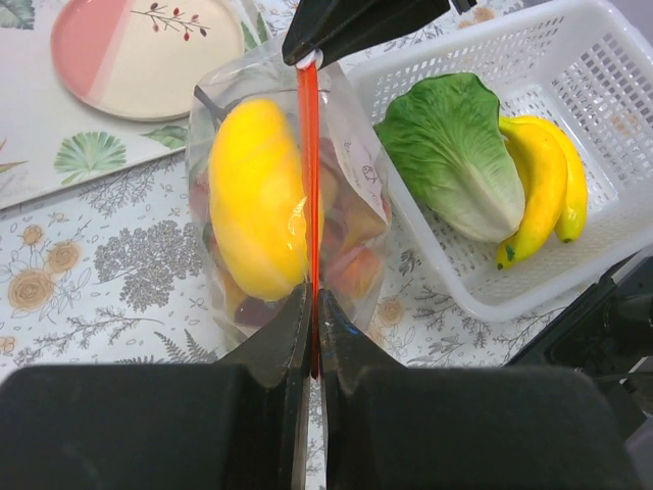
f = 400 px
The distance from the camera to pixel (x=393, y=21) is 20.9 centimetres.
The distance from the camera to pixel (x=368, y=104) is 40.4 centimetres.
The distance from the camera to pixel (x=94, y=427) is 3.0 centimetres.
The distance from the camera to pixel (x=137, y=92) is 43.4 centimetres.
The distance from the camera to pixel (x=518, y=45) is 44.4 centimetres.
